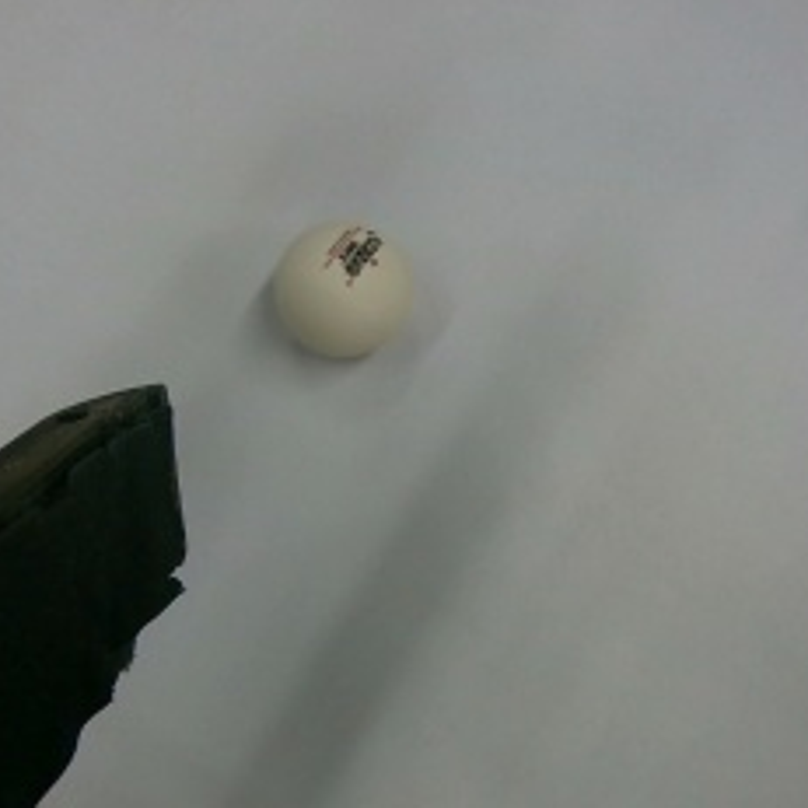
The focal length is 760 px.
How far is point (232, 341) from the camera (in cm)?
24.1
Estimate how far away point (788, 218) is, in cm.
26.1
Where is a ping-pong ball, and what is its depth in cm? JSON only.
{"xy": [341, 281], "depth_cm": 20.8}
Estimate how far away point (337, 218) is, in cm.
25.2
